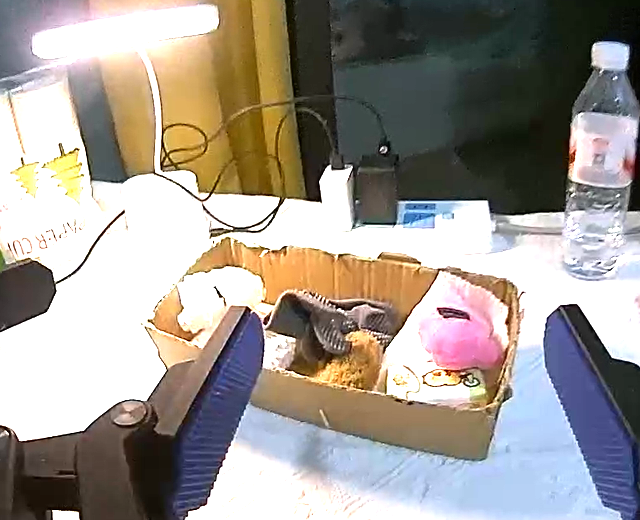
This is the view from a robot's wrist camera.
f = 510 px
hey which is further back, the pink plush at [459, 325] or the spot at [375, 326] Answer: spot at [375, 326]
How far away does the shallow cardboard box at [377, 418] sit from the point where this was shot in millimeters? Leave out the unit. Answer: 314
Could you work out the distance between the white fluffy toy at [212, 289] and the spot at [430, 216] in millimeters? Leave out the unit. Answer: 261
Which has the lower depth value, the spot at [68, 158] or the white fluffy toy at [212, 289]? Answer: white fluffy toy at [212, 289]
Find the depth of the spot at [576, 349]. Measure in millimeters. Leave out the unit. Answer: 100
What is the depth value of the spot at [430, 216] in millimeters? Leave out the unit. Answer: 539
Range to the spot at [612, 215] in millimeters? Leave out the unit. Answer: 406
